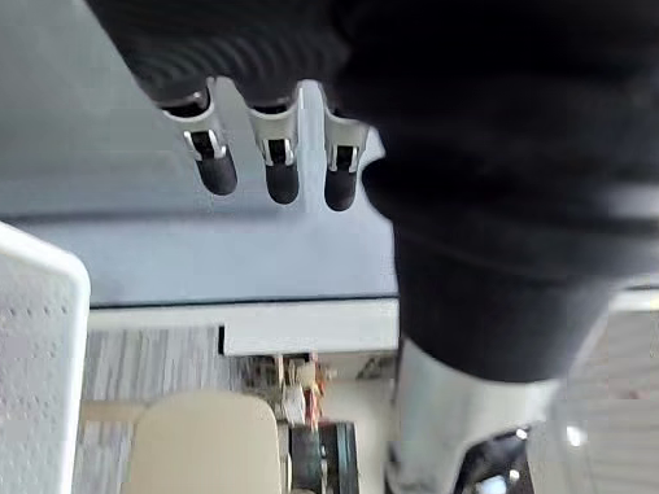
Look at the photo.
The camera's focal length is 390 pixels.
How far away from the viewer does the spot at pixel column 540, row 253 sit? approx. 6.2 cm
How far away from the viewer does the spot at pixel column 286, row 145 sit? approx. 15.4 cm
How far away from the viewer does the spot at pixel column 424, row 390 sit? approx. 13.4 cm
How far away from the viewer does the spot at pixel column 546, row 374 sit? approx. 10.7 cm
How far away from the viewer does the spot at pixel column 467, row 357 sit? approx. 10.1 cm
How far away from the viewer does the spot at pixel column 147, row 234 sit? approx. 49.7 cm
